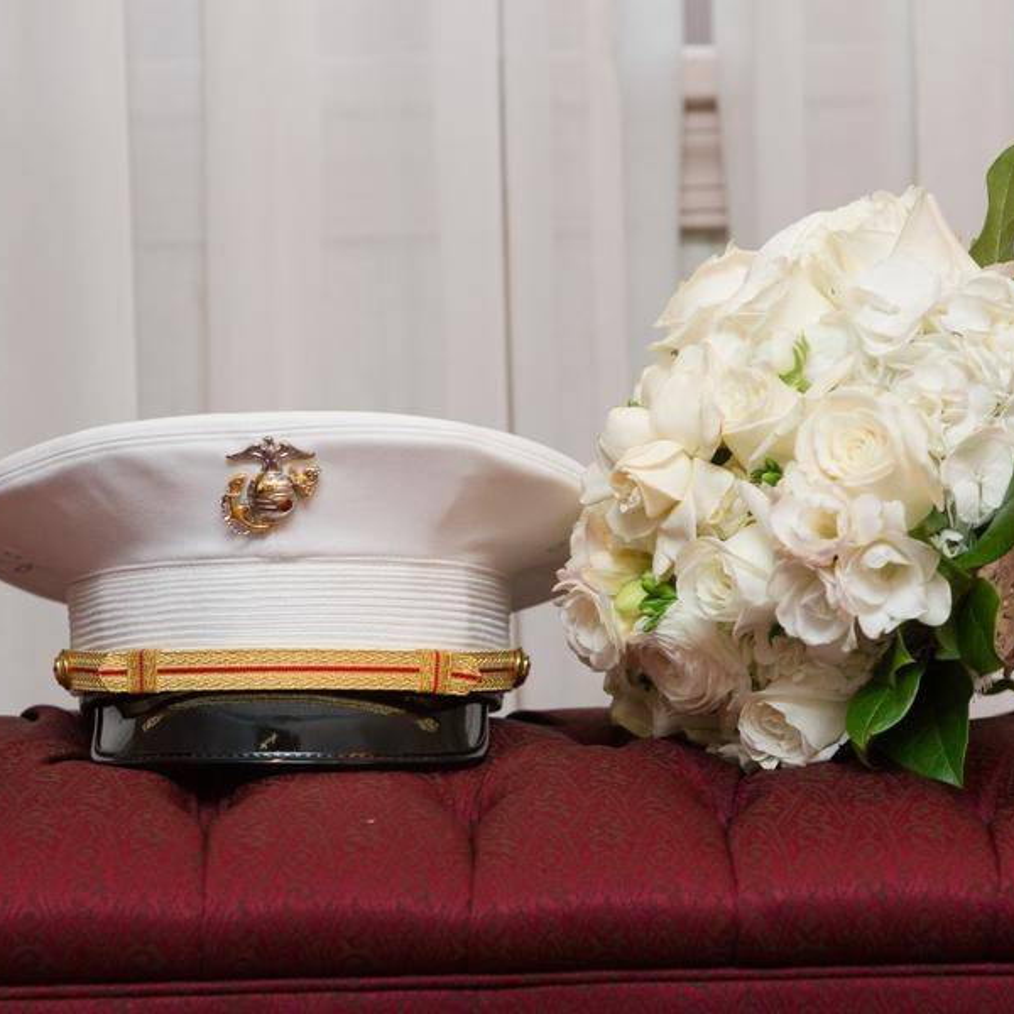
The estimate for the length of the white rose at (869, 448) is 58 millimetres.
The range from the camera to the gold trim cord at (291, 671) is 1049 millimetres.
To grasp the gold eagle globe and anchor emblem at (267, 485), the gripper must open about 44 millimetres.
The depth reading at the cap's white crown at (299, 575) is 1077 millimetres.
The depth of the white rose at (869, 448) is 969 millimetres.
